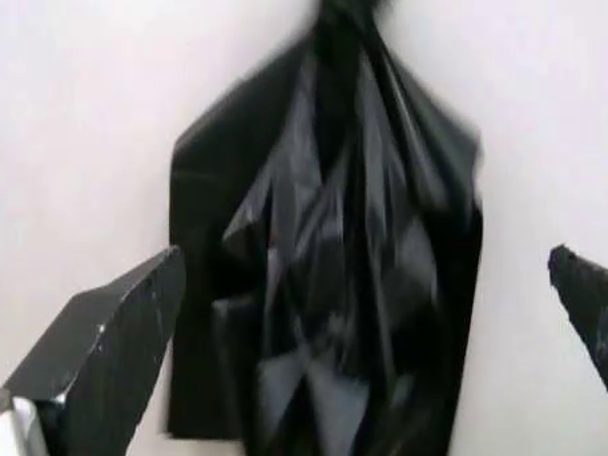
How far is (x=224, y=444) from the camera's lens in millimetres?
524

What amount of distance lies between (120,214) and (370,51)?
0.317m

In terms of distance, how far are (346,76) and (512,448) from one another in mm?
327

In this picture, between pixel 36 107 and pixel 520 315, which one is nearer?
pixel 520 315

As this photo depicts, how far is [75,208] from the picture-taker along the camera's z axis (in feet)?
1.711

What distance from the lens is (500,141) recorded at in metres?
0.395

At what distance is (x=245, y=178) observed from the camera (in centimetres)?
41.6

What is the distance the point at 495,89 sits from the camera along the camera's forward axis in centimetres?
39.1

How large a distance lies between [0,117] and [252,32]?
0.323 m

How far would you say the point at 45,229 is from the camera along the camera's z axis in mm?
536

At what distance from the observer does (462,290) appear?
369 mm

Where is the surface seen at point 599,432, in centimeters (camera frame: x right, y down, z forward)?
(29.2, 15.1, 40.7)

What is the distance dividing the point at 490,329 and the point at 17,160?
1.821 feet

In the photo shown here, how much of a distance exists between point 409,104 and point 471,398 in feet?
0.777

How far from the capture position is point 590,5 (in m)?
0.363

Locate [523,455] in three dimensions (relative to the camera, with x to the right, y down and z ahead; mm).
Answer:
(226, 176, 429)

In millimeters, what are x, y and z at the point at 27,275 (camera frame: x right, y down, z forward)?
(-348, 46, 553)

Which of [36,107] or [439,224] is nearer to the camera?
[439,224]

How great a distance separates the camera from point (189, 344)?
448 mm

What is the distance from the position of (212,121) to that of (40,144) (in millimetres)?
243

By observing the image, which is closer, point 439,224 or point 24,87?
point 439,224
